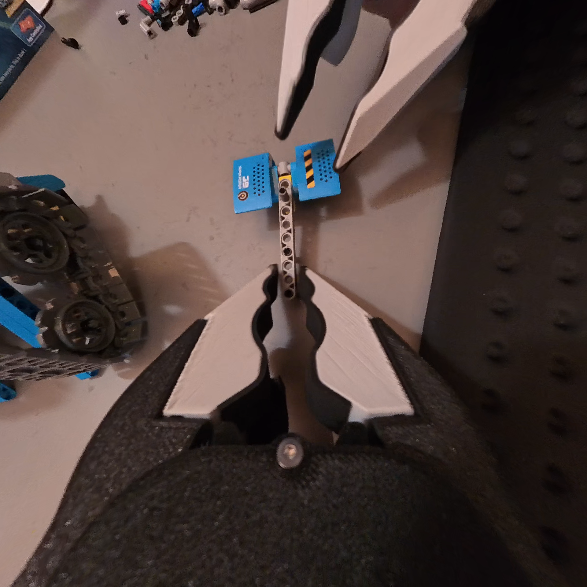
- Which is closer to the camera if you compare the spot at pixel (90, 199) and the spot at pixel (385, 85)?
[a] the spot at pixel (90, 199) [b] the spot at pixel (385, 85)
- [b]
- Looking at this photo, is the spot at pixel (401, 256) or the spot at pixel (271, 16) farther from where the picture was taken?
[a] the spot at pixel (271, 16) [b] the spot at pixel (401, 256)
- [a]
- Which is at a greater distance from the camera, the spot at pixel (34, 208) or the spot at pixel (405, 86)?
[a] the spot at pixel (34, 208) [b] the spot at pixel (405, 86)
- [a]
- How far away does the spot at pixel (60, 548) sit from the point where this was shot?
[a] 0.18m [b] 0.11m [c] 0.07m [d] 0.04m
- [d]
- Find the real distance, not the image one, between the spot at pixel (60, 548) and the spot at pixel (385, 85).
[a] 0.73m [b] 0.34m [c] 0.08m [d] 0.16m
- [d]
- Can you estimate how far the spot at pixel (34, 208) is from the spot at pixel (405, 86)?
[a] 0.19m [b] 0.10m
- [a]
